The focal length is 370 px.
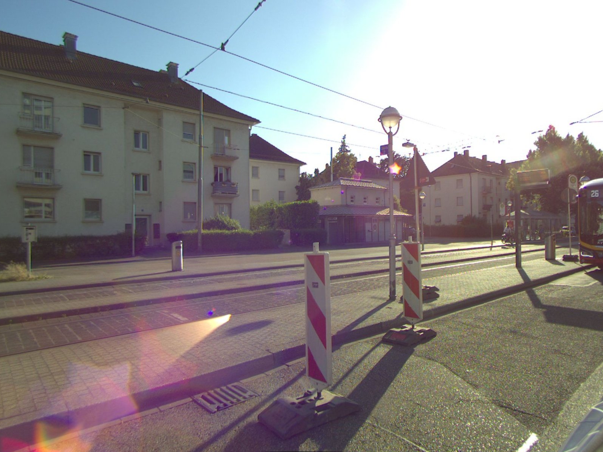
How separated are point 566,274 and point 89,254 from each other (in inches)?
838

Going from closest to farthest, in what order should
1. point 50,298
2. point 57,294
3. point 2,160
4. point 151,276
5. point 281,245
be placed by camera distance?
point 50,298 < point 57,294 < point 151,276 < point 2,160 < point 281,245

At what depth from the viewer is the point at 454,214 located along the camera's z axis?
6324 cm

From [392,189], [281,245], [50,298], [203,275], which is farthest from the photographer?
[281,245]

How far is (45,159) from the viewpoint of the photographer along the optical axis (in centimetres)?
2218

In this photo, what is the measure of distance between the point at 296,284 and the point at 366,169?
67.3m

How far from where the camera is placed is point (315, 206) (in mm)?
31532

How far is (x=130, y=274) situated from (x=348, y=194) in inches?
1029

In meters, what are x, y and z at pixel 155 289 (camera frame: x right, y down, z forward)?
(-3.56, 1.50, 9.13)

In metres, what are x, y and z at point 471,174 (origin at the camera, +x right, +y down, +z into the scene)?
(27.76, -8.13, 60.93)

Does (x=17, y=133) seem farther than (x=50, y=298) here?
Yes

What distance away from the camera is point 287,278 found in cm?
1075

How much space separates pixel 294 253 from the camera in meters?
22.0

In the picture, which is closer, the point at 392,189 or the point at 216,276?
the point at 392,189

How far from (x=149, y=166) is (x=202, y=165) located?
3.84 metres

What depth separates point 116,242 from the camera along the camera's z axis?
24477mm

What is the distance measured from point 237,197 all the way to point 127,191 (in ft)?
27.4

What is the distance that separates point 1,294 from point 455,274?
476 inches

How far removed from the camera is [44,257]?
18723mm

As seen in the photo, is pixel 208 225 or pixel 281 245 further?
pixel 281 245

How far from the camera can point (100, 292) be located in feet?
31.3

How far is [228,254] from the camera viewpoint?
23.1 meters

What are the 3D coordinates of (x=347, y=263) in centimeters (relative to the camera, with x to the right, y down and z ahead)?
(204, 158, 1644)
